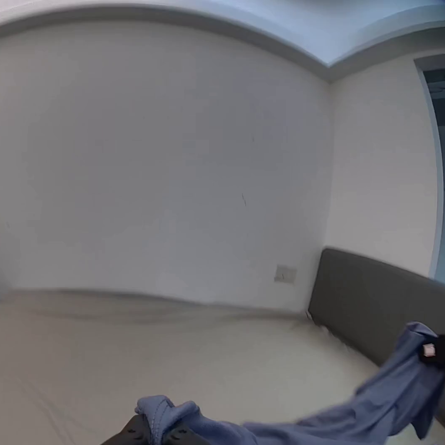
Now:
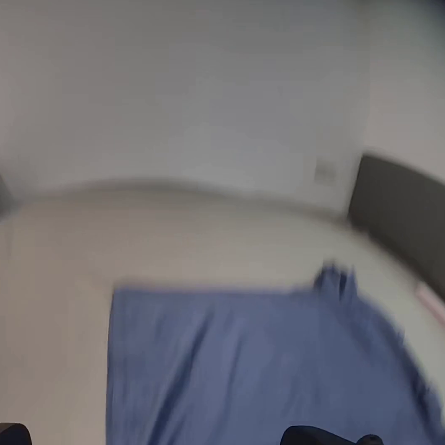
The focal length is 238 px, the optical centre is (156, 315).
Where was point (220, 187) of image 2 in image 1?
[182, 297]
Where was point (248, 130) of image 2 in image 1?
[211, 241]
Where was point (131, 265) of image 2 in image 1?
[82, 402]
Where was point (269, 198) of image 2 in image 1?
[230, 305]
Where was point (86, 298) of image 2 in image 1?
[39, 436]
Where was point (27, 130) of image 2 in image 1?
[8, 226]
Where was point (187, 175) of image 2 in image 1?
[151, 286]
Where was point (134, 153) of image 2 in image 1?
[103, 263]
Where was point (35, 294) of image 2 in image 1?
out of view
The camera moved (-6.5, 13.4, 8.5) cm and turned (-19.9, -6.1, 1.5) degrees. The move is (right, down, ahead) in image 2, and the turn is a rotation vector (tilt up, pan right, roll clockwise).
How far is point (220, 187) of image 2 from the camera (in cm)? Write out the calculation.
In image 1: (182, 297)
Lens distortion: too large to triangulate
Depth by eye: about 118.9 cm
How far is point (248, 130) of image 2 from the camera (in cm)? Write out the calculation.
In image 1: (211, 241)
Lens distortion: too large to triangulate
Depth by eye: about 96.3 cm
